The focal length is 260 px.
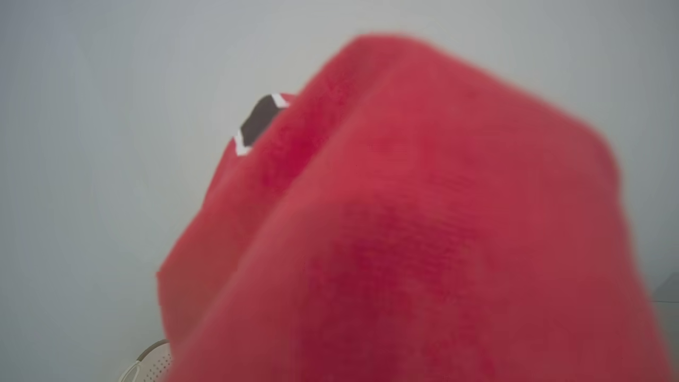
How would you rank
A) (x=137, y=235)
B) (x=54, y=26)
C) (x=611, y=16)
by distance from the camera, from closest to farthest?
1. (x=611, y=16)
2. (x=54, y=26)
3. (x=137, y=235)

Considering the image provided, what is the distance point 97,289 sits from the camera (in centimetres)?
54.8

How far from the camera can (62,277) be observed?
18.78 inches

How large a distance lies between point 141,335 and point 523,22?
1.059m

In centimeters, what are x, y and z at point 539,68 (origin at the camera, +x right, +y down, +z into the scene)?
(31.5, -18.4, 39.5)

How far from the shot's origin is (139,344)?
0.662 m

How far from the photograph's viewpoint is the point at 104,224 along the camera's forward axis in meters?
0.556

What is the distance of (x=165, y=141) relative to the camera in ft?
1.915

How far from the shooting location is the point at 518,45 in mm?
385

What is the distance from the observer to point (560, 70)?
1.285ft

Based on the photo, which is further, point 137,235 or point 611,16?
point 137,235

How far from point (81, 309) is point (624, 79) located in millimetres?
1081

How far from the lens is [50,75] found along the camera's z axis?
0.448 m

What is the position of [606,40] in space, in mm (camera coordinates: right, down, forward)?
(401, -218, 361)

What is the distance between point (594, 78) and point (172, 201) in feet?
2.959

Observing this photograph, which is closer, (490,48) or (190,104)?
(490,48)

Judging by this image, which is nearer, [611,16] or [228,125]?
[611,16]

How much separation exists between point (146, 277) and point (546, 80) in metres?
0.973

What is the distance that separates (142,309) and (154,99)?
53.9 centimetres

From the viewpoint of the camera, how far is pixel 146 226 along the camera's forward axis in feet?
2.175

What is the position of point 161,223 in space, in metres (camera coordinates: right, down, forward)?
(-0.480, 0.104, 0.701)

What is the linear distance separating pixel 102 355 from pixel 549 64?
1.054 m

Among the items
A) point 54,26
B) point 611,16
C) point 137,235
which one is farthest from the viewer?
point 137,235
